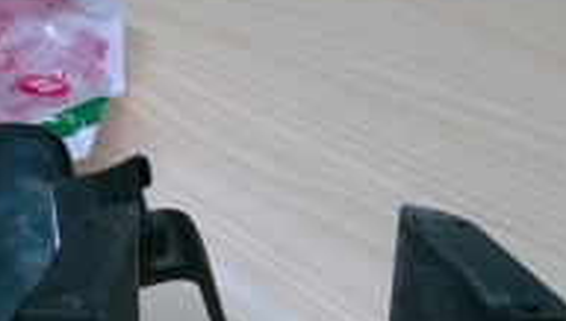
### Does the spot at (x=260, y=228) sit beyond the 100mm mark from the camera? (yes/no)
Yes

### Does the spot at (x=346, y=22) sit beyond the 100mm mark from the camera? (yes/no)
Yes

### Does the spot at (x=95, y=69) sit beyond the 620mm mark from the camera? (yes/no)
No

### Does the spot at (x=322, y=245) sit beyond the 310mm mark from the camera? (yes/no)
No

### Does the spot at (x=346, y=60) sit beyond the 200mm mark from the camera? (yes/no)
Yes

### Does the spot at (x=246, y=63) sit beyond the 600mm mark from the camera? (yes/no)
No

